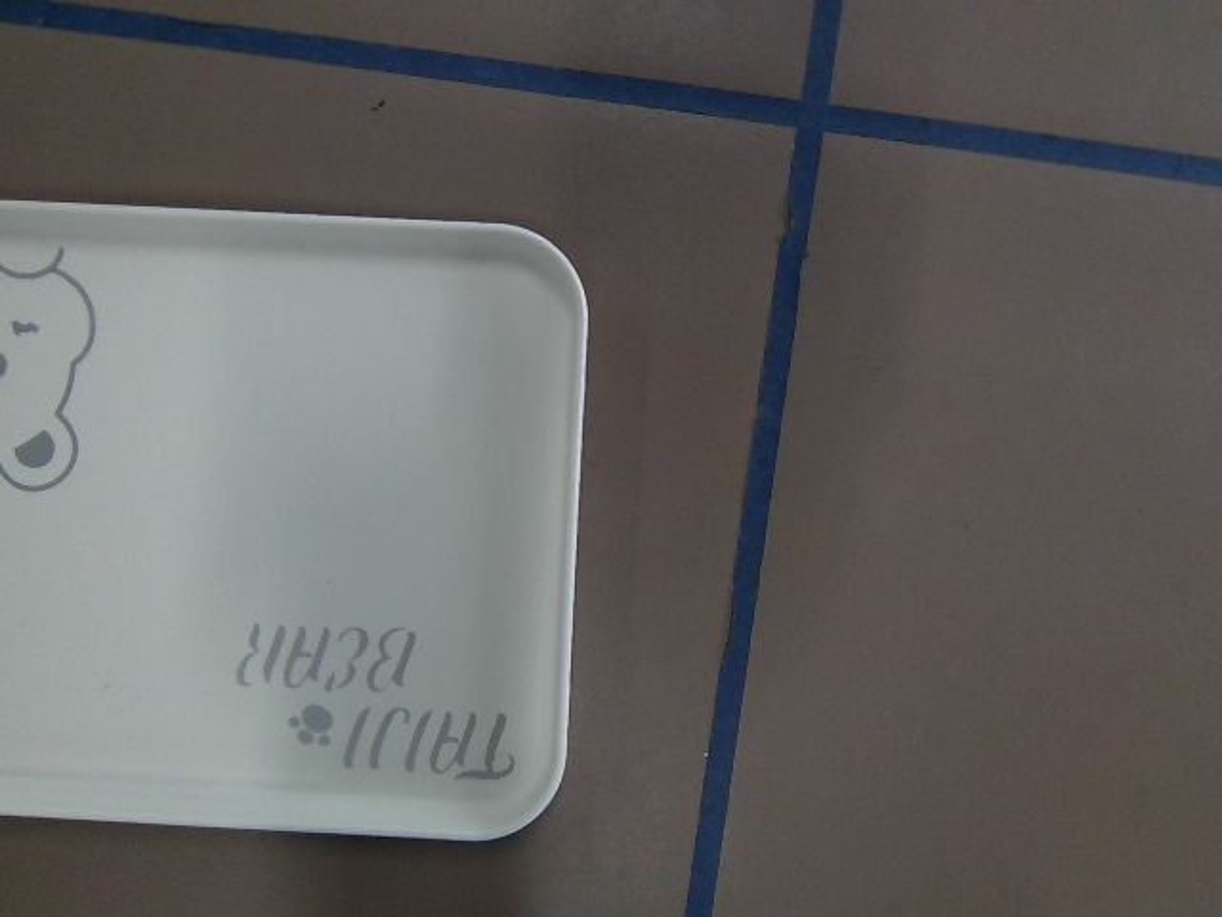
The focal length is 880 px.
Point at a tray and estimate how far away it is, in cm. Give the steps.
Pixel: (291, 434)
Edges: (267, 827), (295, 217)
Size in pixels = sqrt((295 - 267)^2 + (827 - 217)^2) = 611 px
Physical size: about 22.7 cm
Depth = focal length * physical size / size in pixels = 880 * 22.7 / 611 = 32.7 cm
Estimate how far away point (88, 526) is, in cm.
33.0
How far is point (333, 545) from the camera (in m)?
0.331
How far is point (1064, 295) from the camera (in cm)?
33.1
